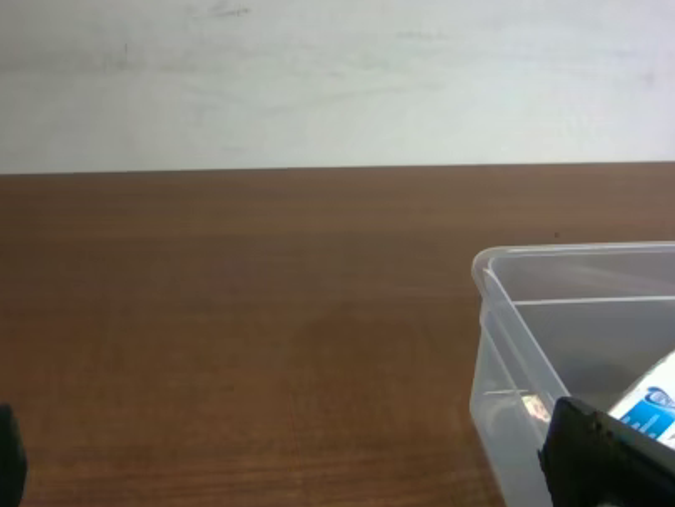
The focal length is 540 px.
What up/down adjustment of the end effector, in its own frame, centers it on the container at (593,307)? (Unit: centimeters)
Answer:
9.1 centimeters down
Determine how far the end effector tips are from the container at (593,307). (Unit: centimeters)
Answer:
26.0 centimeters
